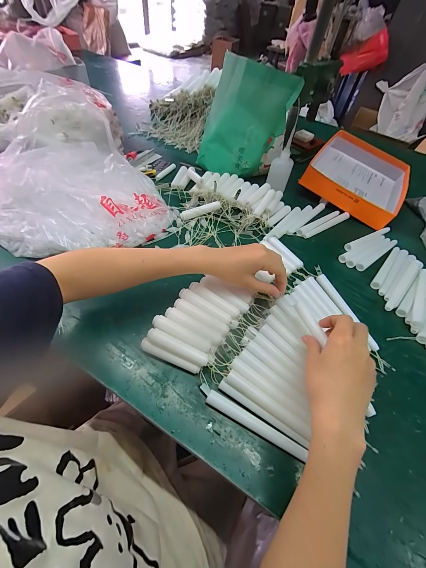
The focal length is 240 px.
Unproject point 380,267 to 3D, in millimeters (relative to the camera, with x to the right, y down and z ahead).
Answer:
(338, -34, 490)

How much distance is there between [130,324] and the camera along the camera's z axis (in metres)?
0.379

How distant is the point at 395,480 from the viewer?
0.928ft

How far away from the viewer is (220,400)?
30.7 cm

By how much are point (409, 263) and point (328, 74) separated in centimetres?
50.5

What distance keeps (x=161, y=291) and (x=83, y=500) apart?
274mm

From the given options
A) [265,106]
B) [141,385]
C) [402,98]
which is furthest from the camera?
[402,98]

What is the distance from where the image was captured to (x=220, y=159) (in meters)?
0.619

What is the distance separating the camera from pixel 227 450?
0.283 metres

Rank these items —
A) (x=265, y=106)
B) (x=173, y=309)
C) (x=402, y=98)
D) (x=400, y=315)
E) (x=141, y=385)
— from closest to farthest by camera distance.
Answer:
(x=141, y=385) → (x=173, y=309) → (x=400, y=315) → (x=265, y=106) → (x=402, y=98)

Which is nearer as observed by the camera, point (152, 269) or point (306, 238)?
point (152, 269)

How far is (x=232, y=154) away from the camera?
1.953 ft

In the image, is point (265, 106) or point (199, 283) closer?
point (199, 283)

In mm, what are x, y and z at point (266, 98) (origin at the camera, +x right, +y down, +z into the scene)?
(107, -371, 484)

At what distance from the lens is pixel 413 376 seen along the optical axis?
35.9cm

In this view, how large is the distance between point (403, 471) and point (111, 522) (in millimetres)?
342

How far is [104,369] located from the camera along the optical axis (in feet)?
1.080

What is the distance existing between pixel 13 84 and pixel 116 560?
929 millimetres

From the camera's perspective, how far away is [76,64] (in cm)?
81.5

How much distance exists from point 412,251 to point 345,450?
487mm

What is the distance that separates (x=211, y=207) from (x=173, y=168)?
0.238m

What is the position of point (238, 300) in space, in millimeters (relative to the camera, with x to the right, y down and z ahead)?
(40, 27, 381)

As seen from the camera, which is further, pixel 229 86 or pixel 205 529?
pixel 229 86
